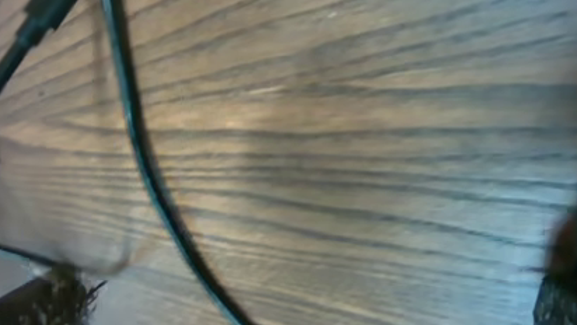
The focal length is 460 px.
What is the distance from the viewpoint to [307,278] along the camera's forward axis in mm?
149

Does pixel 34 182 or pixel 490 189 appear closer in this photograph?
pixel 490 189

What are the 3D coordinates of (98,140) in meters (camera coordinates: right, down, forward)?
(-0.075, -0.009, 0.184)

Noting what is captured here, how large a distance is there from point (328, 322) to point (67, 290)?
88 millimetres

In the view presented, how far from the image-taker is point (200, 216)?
0.550 feet

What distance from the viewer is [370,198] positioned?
120mm

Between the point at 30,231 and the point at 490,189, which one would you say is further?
the point at 30,231

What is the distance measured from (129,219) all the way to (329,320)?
97 millimetres

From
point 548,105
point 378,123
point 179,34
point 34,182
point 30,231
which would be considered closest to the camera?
point 548,105

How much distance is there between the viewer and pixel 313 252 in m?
0.142

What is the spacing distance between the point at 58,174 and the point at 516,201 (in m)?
0.198

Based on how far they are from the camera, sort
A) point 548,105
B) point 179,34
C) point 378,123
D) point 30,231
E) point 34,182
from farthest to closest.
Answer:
point 30,231, point 34,182, point 179,34, point 378,123, point 548,105

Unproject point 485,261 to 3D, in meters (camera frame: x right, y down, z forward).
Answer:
(0.048, 0.024, 0.109)

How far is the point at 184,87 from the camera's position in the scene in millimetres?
142

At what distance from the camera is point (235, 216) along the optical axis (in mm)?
156

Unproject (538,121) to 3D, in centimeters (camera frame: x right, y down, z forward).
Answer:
(5.0, -0.8, 8.7)

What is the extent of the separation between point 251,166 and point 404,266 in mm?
53

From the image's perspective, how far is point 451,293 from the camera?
119 millimetres

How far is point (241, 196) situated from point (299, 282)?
0.034 m

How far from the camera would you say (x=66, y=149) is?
20.2 cm

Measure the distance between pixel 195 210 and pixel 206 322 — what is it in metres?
0.060

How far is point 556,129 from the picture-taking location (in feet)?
0.281

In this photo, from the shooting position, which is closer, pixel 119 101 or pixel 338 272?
pixel 338 272
